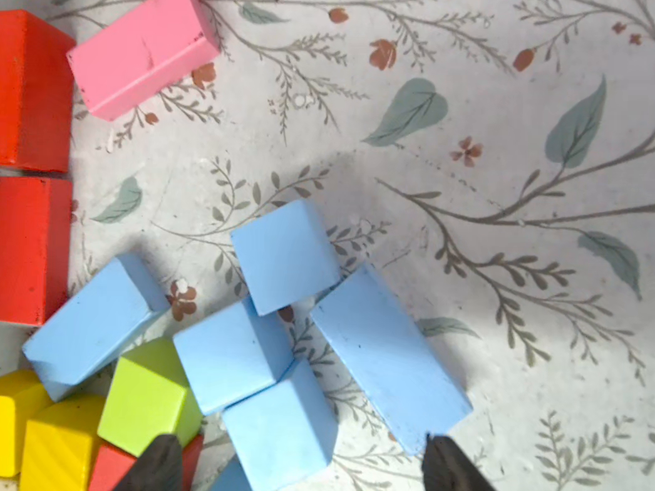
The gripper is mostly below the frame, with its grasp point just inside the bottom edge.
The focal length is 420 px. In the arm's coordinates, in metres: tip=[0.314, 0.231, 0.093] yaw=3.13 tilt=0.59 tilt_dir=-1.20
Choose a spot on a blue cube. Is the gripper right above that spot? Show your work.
Blue cube: pixel (84, 335)
Going straight down, the gripper lands at: (351, 374)
Gap right in the image ≈ -0.111 m
Gap up in the image ≈ 0.012 m
Image right, in the arm's axes = (cos(yaw), sin(yaw)) = (cos(3.13), sin(3.13)) = (-1.000, 0.012)
Image up, in the arm's axes = (-sin(yaw), cos(yaw)) = (-0.012, -1.000)
Move = gap right × image right + gap up × image up = -0.111 × (-1.000, 0.012) + 0.012 × (-0.012, -1.000) = (0.111, -0.013) m
Target = tip + move = (0.314, 0.231) + (0.111, -0.013) = (0.425, 0.218) m
Distance to move = √(0.111² + (-0.013)²) = 0.112 m
Lined up (within 0.02 m)? 0.112 ≥ 0.02, so no
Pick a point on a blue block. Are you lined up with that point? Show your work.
Blue block: pixel (376, 338)
Going straight down, the gripper lands at: (351, 374)
Gap right in the image ≈ 0.011 m
Gap up in the image ≈ 0.016 m
Image right, in the arm's axes = (cos(yaw), sin(yaw)) = (cos(3.13), sin(3.13)) = (-1.000, 0.012)
Image up, in the arm's axes = (-sin(yaw), cos(yaw)) = (-0.012, -1.000)
Move = gap right × image right + gap up × image up = 0.011 × (-1.000, 0.012) + 0.016 × (-0.012, -1.000) = (-0.011, -0.016) m
Target = tip + move = (0.314, 0.231) + (-0.011, -0.016) = (0.303, 0.215) m
Distance to move = √((-0.011)² + (-0.016)²) = 0.019 m
Lined up (within 0.02 m)? 0.019 < 0.02, so yes
